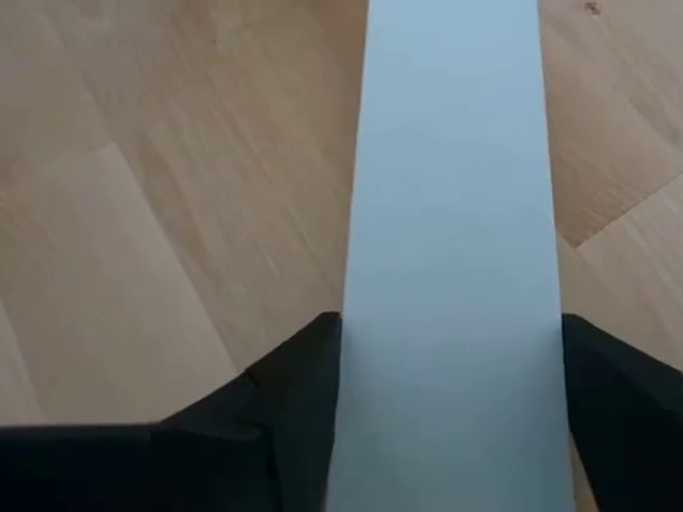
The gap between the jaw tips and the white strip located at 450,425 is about 21 millimeters.
